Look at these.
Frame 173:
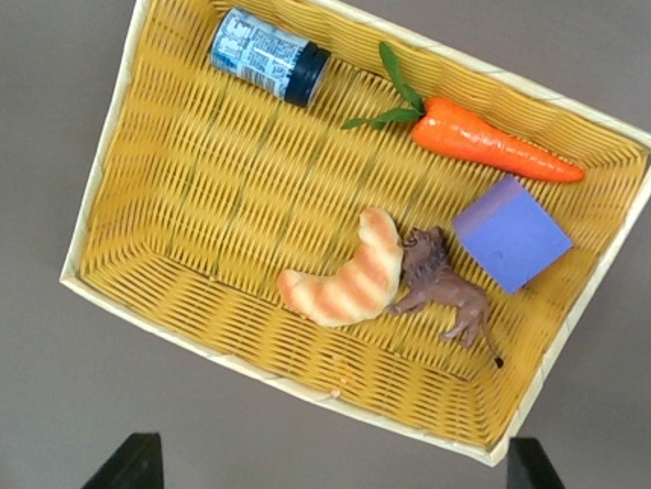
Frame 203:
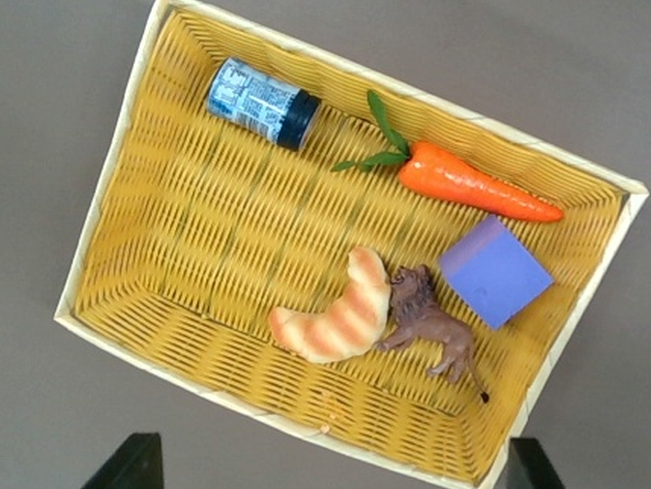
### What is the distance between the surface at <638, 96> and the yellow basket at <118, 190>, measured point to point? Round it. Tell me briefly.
Straight line: 17 inches.

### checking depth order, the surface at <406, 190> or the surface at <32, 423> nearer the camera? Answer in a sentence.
The nearer one is the surface at <406, 190>.

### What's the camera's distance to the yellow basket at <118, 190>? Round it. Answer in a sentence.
It's roughly 19 inches from the lens.

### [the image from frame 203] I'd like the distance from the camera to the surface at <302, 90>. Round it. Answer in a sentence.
The surface at <302, 90> sits about 18 inches away.

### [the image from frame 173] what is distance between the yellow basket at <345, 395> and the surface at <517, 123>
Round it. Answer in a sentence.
I get 10 inches.

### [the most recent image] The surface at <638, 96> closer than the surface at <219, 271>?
yes

